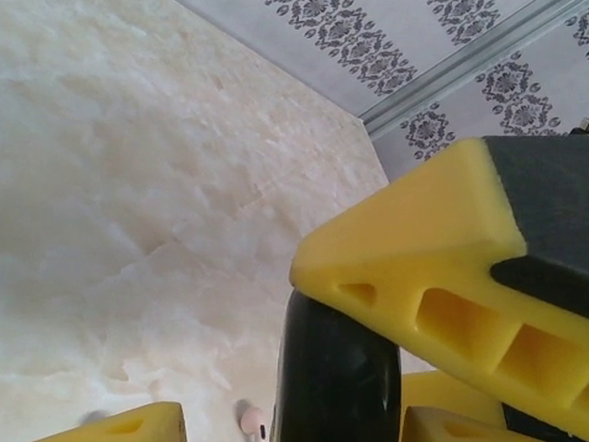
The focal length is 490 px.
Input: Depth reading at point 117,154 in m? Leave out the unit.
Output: 0.296
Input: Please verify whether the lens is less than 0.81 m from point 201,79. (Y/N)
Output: Y
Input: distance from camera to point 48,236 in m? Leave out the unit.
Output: 0.230
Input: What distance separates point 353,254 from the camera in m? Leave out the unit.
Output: 0.076
